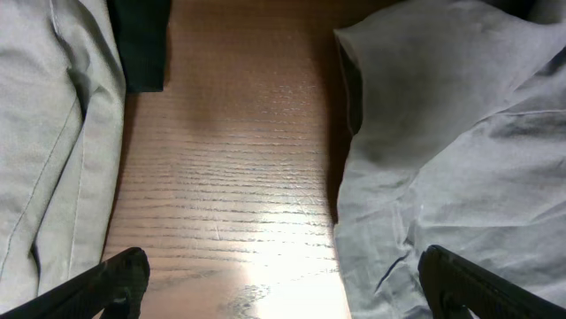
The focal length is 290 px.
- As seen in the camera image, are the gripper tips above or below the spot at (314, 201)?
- below
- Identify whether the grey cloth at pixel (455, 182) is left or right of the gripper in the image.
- right
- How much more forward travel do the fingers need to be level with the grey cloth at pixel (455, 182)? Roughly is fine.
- 10cm
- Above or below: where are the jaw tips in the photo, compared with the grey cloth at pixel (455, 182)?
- below
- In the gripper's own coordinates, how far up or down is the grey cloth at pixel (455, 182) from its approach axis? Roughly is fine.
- down by 3cm
